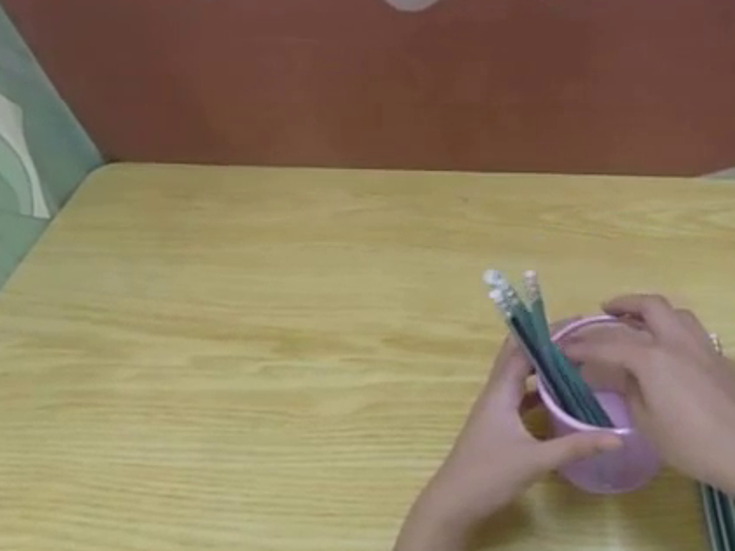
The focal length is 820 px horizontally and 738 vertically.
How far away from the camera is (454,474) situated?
49.3 cm

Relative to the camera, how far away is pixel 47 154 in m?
0.812

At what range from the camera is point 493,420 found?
19.60 inches

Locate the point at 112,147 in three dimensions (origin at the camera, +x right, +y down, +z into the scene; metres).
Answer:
(-0.227, -0.135, 0.836)

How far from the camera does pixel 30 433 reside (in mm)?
674

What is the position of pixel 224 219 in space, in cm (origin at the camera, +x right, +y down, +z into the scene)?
(-12.2, -5.8, 79.1)

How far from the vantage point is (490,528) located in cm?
54.1

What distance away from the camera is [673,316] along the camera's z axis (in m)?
0.468

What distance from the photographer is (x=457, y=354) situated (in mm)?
642

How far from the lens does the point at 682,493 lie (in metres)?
0.527

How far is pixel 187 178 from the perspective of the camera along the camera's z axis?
2.736 feet
